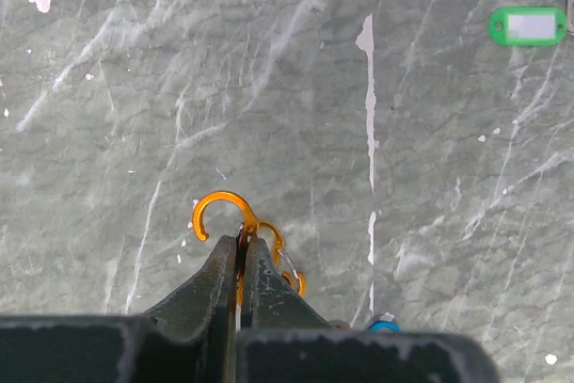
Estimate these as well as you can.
Suppose the planner mirrors the frame horizontally. Which side, left or right, holds the green-tagged key at x=533, y=27?
=> left
Which side of the photo is the green-tagged key at x=533, y=27 on, left or right?
=> right
